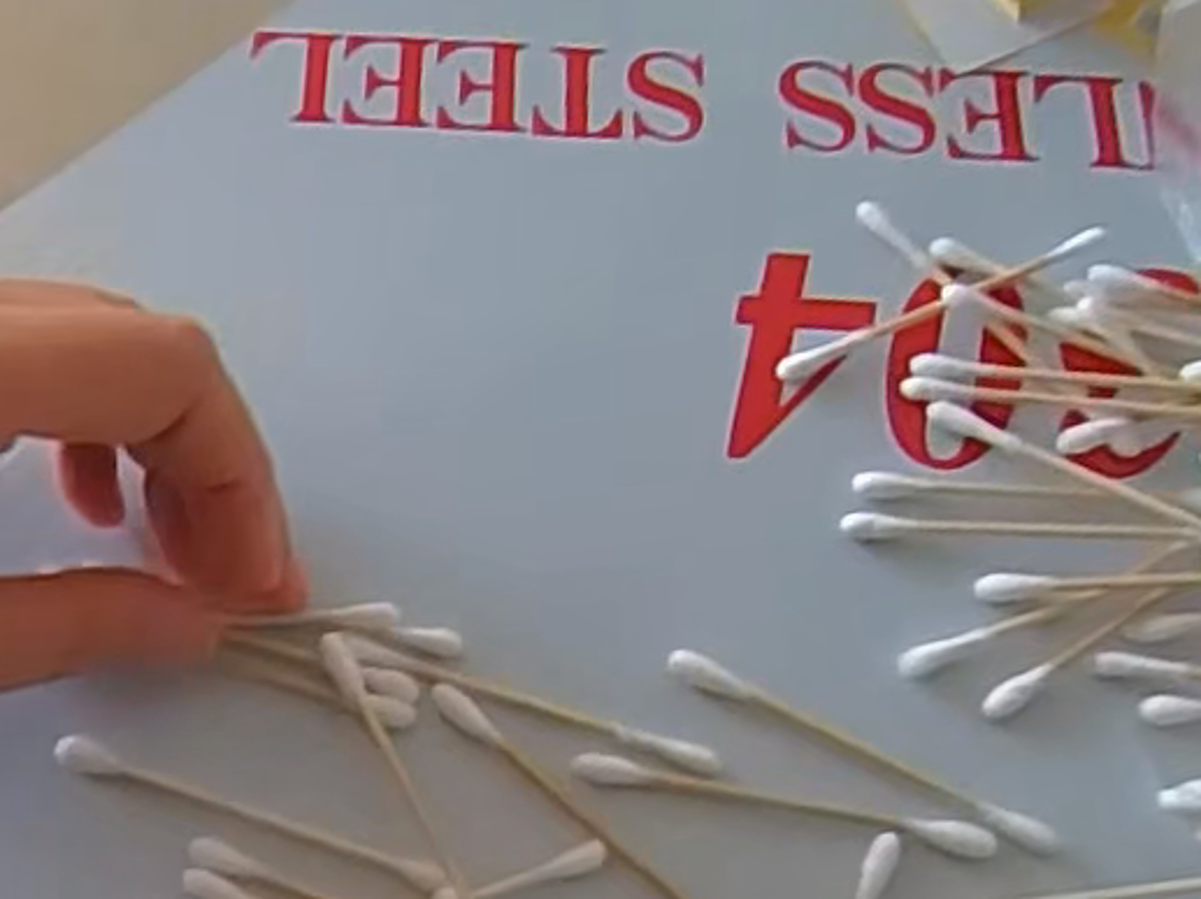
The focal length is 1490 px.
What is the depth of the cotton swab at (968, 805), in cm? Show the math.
Edge pixels: (668, 657), (1058, 850)
Actual size ≈ 7.6 cm
Size in pixels = √((1058 - 668)² + (850 - 657)²) = 435 px
Distance = focal length · actual size / size in pixels = 1490 · 7.6 / 435 = 26.0 cm
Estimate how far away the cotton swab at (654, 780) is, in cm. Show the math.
Edge pixels: (570, 761), (998, 846)
Actual size ≈ 7.5 cm
Size in pixels = √((998 - 570)² + (846 - 761)²) = 436 px
Distance = focal length · actual size / size in pixels = 1490 · 7.5 / 436 = 25.6 cm
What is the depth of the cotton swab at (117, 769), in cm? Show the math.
Edge pixels: (55, 746), (439, 886)
Actual size ≈ 7.0 cm
Size in pixels = √((439 - 55)² + (886 - 746)²) = 409 px
Distance = focal length · actual size / size in pixels = 1490 · 7.0 / 409 = 25.5 cm
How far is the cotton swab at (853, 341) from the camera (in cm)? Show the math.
Edge pixels: (777, 379), (1099, 227)
Actual size ≈ 7.0 cm
Size in pixels = √((1099 - 777)² + (379 - 227)²) = 356 px
Distance = focal length · actual size / size in pixels = 1490 · 7.0 / 356 = 29.3 cm
